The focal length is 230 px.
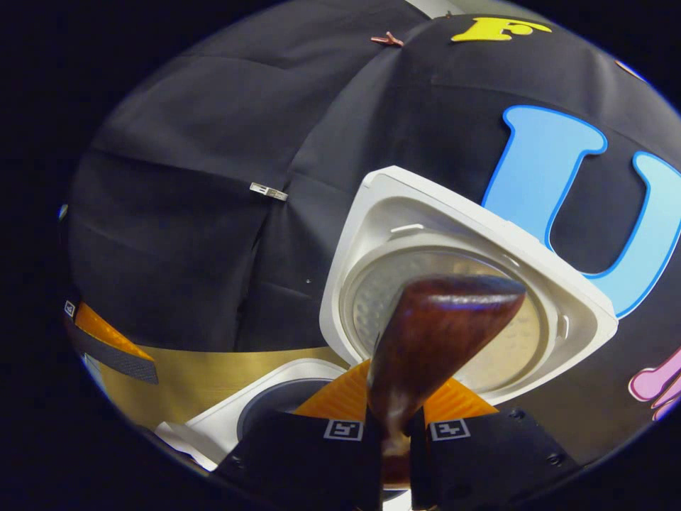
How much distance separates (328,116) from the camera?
535mm

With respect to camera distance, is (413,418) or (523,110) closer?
(413,418)

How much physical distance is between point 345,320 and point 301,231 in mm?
429

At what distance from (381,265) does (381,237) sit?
1.01 inches

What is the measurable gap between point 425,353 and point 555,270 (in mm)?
106

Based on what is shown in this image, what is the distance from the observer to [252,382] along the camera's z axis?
0.429 metres

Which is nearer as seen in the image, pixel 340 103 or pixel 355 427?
pixel 355 427

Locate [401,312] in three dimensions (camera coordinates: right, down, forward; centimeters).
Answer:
(1.6, 1.8, 5.8)

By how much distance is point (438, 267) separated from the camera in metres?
0.148

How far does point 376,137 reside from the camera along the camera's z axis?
0.461 meters

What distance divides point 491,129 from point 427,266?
0.300m

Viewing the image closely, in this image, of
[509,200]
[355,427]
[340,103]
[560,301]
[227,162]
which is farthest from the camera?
[227,162]

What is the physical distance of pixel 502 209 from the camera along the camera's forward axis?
10.12 inches

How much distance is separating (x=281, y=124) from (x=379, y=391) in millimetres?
713

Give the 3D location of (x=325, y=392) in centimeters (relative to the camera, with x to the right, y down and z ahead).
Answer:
(-1.1, 7.6, 9.3)

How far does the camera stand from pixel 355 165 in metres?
0.504

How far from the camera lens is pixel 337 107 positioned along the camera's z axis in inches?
20.33

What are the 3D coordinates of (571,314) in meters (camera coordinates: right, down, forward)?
(0.155, 0.047, 0.089)

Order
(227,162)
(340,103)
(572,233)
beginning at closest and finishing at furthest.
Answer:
1. (572,233)
2. (340,103)
3. (227,162)

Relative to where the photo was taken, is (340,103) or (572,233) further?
(340,103)

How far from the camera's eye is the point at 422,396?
0.064m

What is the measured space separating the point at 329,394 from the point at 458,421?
0.061 metres

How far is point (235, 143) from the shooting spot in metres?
0.539
